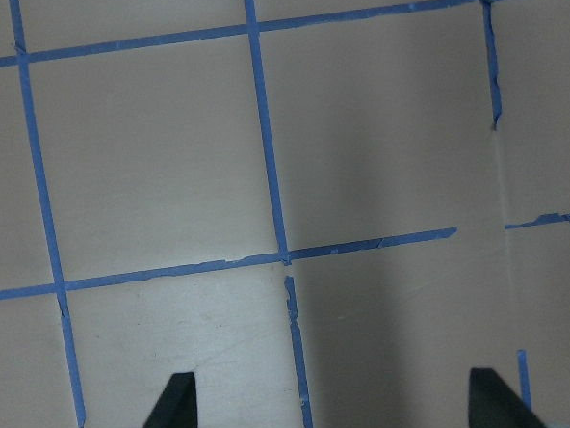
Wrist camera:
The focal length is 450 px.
How far away does the point at (224,271) sit from the point where this was shot?
A. 78 cm B. 29 cm C. 48 cm D. 128 cm
C
Depth reading at the point at (302,408)?
A. 48 cm B. 29 cm
A
What distance separates the point at (398,98) from the camera?
A. 47 cm B. 100 cm
A
Taking depth into account, what's the distance between the point at (302,408) and the point at (259,67)?
A. 37 cm B. 12 cm C. 17 cm D. 25 cm
A
Could you check if the point at (125,34) is closer to the camera than 30 cm?
A. Yes B. No
B
